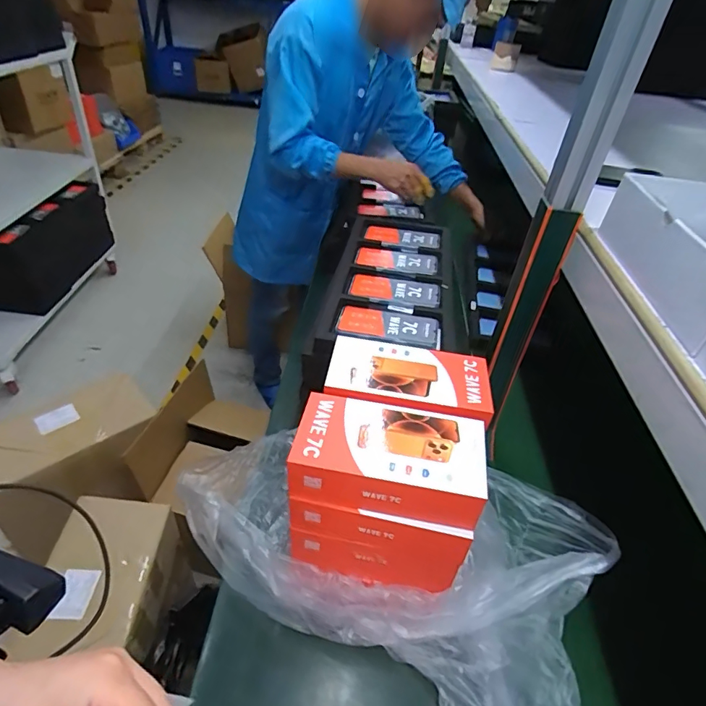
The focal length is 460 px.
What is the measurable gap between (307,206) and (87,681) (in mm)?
1169

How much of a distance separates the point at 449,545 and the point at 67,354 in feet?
6.45

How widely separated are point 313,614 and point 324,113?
128.6 cm

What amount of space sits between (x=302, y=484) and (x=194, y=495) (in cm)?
29.9

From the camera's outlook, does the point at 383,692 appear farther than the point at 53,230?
No

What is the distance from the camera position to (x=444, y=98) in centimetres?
184.6

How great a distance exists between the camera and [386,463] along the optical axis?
16.49 inches

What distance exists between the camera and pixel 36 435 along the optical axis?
3.362ft

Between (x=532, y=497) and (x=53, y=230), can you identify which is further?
(x=53, y=230)

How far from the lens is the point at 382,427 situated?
0.45 meters

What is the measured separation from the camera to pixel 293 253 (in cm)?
141.5

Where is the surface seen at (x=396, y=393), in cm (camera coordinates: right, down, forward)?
(4.7, 4.4, 49.0)

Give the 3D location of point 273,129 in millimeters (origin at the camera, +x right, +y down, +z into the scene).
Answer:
(-190, -531, 1081)

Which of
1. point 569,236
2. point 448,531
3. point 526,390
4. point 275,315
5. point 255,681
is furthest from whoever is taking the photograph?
point 275,315

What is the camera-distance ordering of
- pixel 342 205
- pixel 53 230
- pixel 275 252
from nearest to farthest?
pixel 342 205 → pixel 275 252 → pixel 53 230

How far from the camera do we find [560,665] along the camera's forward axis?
54.6cm

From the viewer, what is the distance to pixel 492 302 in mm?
1130

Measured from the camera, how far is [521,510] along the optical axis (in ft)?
2.28

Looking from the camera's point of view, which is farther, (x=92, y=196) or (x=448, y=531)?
(x=92, y=196)

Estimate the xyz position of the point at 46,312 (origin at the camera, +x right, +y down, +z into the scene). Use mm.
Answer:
(-1312, -172, 1952)

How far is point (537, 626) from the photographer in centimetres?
53.4

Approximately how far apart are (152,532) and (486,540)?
645mm

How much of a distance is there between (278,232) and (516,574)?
44.90 inches
